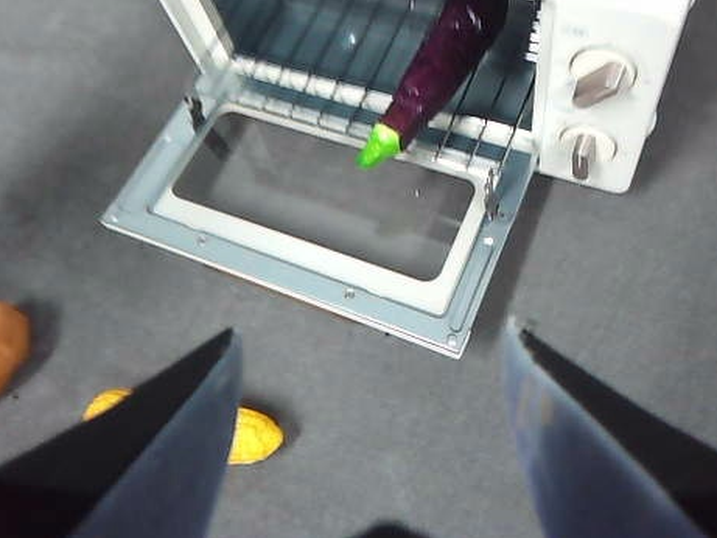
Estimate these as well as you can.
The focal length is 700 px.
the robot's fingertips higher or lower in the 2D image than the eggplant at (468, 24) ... lower
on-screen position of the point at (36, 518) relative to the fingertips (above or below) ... below
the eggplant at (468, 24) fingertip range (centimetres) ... 37
